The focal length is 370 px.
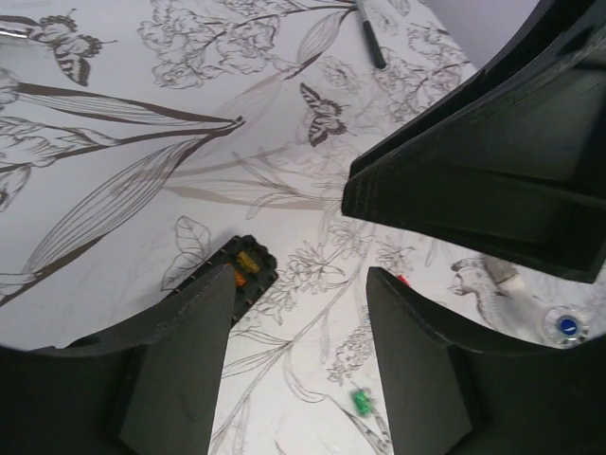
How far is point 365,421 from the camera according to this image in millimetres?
303

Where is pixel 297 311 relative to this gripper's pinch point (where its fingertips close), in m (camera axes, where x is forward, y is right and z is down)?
(0.170, 0.001, 0.053)

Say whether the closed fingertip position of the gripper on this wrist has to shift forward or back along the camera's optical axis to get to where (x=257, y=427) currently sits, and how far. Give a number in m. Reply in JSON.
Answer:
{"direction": "forward", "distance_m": 0.120}

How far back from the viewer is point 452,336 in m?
0.077

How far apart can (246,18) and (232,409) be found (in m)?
0.429

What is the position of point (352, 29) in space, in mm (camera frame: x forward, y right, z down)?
(528, 70, -285)

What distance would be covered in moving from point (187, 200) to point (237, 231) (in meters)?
0.051

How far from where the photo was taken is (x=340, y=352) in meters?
0.319

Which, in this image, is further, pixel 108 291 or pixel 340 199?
pixel 340 199

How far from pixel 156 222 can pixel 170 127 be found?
0.099 metres

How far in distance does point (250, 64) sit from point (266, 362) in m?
0.320

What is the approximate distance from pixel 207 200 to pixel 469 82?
241 millimetres

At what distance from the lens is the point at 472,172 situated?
0.395 ft

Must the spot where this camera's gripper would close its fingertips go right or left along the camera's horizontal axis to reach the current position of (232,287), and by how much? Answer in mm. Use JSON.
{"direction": "left", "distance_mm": 23}

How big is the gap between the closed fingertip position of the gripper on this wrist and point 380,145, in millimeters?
67

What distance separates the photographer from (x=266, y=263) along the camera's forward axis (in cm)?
29.1

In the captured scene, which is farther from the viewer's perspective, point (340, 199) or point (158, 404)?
point (340, 199)

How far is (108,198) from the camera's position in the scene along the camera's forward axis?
0.971 feet

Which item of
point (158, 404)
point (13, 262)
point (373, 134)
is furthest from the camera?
point (373, 134)

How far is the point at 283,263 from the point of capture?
1.092 ft

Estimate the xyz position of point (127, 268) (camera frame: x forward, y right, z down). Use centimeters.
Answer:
(28.0, -13.4, 3.0)

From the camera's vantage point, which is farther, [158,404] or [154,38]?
[154,38]

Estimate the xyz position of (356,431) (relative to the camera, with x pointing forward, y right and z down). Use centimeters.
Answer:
(29.6, 4.3, 16.3)

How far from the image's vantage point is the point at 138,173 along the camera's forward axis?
31.5 cm

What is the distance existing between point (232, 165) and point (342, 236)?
5.02 inches

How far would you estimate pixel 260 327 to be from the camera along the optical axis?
0.988 feet

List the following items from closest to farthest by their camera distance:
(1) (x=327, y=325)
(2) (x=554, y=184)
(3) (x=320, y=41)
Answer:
(2) (x=554, y=184) < (1) (x=327, y=325) < (3) (x=320, y=41)
